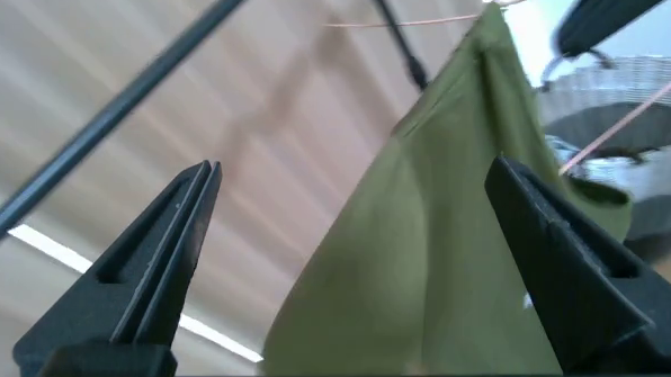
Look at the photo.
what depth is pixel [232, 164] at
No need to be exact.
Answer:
76 cm.
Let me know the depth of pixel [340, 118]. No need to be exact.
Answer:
93 cm.
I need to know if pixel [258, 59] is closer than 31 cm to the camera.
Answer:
Nope.
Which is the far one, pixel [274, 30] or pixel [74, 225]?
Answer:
Pixel [274, 30].
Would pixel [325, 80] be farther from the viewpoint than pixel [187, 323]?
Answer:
Yep.
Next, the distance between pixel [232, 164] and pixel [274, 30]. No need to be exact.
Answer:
30 cm.
